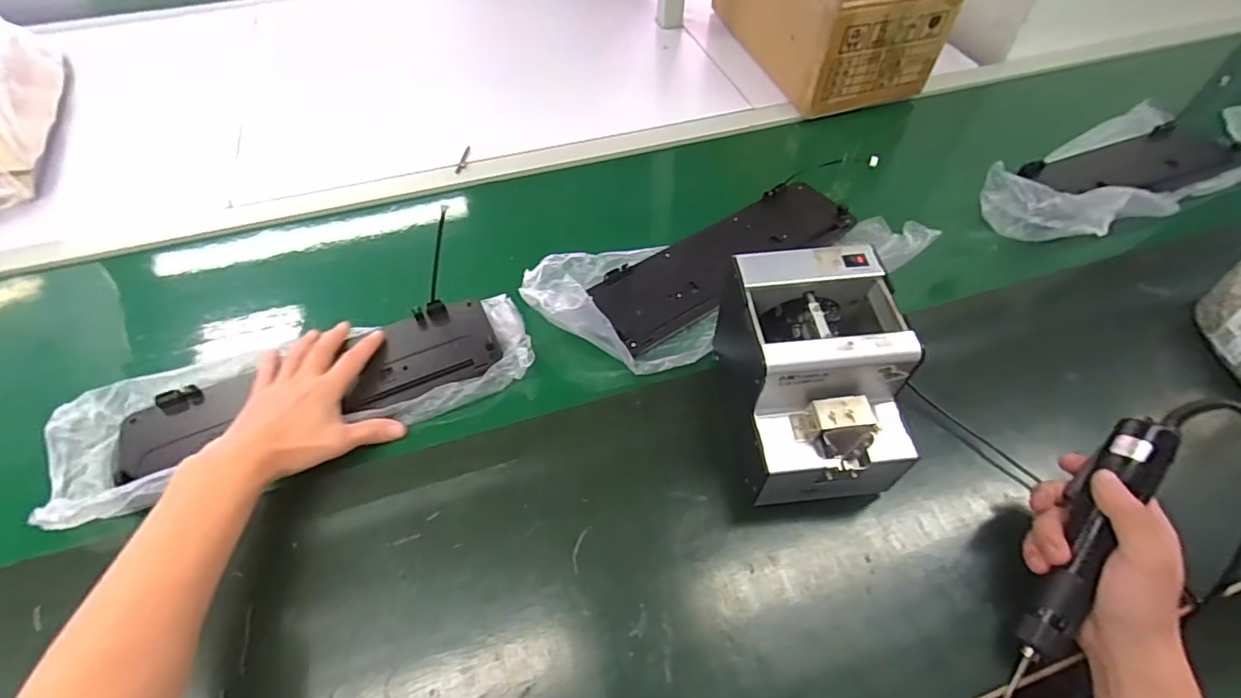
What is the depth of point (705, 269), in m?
0.672
